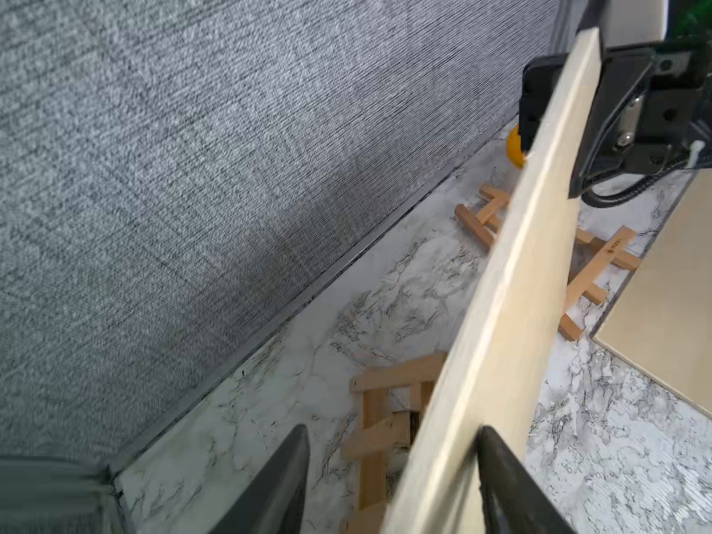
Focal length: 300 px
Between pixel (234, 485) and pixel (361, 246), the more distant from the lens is pixel (361, 246).
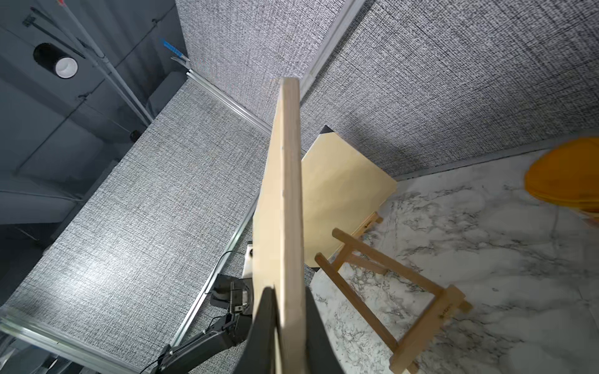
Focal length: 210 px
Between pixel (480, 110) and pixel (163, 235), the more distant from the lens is pixel (163, 235).
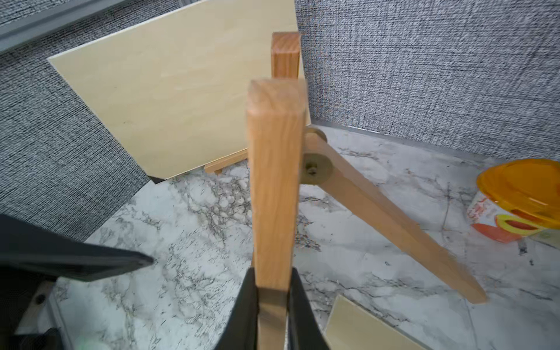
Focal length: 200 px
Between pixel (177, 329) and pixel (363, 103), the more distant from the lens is pixel (363, 103).
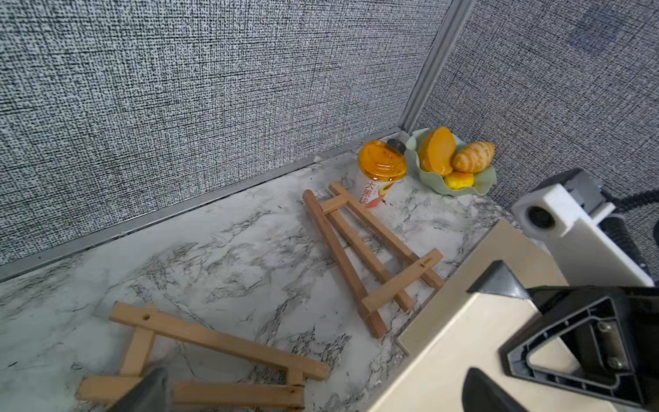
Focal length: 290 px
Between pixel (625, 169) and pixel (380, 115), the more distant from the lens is pixel (380, 115).
